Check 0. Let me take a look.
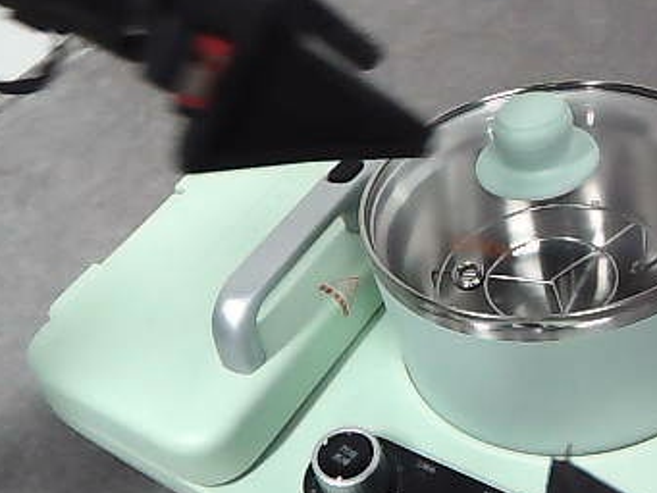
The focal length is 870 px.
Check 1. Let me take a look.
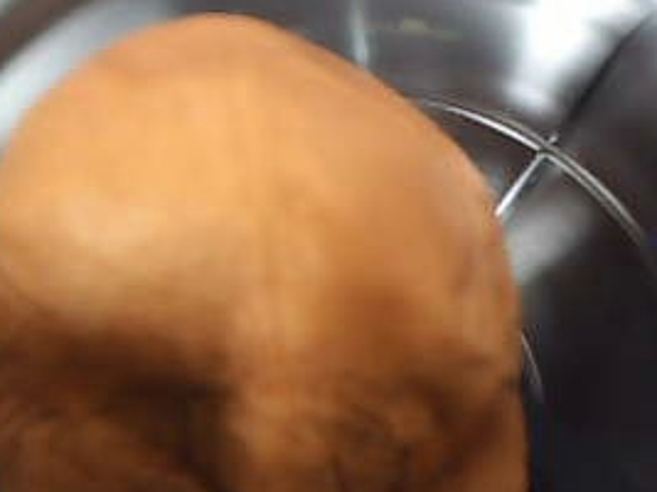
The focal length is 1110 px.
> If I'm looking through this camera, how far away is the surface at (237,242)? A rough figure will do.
0.08 m
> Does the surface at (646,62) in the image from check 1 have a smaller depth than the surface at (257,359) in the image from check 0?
Yes
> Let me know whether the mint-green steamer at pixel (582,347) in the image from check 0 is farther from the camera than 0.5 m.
No
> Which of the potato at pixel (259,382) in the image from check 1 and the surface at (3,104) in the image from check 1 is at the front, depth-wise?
The potato at pixel (259,382) in the image from check 1
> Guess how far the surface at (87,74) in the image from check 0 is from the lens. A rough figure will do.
0.94 m
